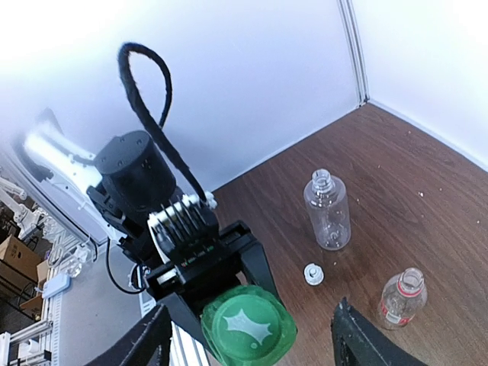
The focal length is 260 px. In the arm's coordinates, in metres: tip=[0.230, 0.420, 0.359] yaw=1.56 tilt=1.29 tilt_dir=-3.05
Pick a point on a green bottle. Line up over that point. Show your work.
Green bottle: pixel (249, 329)
Going straight down, the gripper lands at: (280, 342)
Gap right in the picture ≈ -0.013 m
Gap up in the picture ≈ 0.006 m
Picture right, in the arm's axes = (cos(yaw), sin(yaw)) = (cos(1.56), sin(1.56)) = (0.011, 1.000)
Picture up, in the arm's axes = (-sin(yaw), cos(yaw)) = (-1.000, 0.011)
Move = gap right × picture right + gap up × picture up = -0.013 × (0.011, 1.000) + 0.006 × (-1.000, 0.011) = (-0.006, -0.013) m
New position = tip + move = (0.230, 0.420) + (-0.006, -0.013) = (0.224, 0.407) m
Length of the move = √((-0.006)² + (-0.013)²) = 0.014 m
Lined up already (within 0.02 m)? 0.014 < 0.02, so yes
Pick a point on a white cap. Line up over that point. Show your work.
White cap: pixel (314, 274)
Going straight down, the gripper lands at: (280, 342)
Gap right in the picture ≈ 0.002 m
Gap up in the picture ≈ 0.177 m
Picture right, in the arm's axes = (cos(yaw), sin(yaw)) = (cos(1.56), sin(1.56)) = (0.011, 1.000)
Picture up, in the arm's axes = (-sin(yaw), cos(yaw)) = (-1.000, 0.011)
Move = gap right × picture right + gap up × picture up = 0.002 × (0.011, 1.000) + 0.177 × (-1.000, 0.011) = (-0.177, 0.004) m
New position = tip + move = (0.230, 0.420) + (-0.177, 0.004) = (0.053, 0.424) m
Length of the move = √((-0.177)² + 0.004²) = 0.177 m
Lined up already (within 0.02 m)? 0.177 ≥ 0.02, so no
